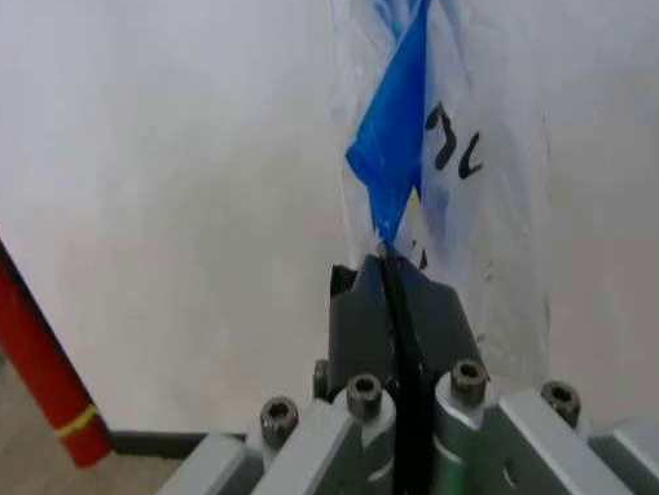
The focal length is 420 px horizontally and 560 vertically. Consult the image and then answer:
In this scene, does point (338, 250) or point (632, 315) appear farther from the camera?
point (338, 250)

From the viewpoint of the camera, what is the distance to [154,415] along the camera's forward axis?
2.689 ft

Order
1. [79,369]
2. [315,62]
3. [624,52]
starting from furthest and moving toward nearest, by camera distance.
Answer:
[79,369] → [315,62] → [624,52]

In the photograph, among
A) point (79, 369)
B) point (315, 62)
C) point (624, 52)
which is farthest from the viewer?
point (79, 369)

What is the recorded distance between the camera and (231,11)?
1.494 ft

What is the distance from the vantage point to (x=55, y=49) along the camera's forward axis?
22.42 inches

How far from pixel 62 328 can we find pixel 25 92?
1.210ft

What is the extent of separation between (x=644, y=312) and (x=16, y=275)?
103.8 centimetres

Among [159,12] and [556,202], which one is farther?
[159,12]

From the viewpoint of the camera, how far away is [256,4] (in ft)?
1.452

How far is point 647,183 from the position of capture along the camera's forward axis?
1.197 feet

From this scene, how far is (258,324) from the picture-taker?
2.012 ft

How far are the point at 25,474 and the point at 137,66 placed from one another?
0.938 m

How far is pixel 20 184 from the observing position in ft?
2.322

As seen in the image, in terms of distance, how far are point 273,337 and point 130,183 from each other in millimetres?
263

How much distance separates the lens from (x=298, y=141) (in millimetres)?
481

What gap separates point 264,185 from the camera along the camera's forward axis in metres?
0.520

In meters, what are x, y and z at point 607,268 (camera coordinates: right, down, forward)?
(0.272, 0.016, 0.402)

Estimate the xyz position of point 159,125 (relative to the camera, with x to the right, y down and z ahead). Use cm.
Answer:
(-21.9, -11.8, 54.9)

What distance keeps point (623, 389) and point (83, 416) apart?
1009 millimetres

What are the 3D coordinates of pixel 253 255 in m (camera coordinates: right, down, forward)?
(-0.103, 0.009, 0.568)

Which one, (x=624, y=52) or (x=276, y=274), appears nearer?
(x=624, y=52)

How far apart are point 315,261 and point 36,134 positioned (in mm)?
461
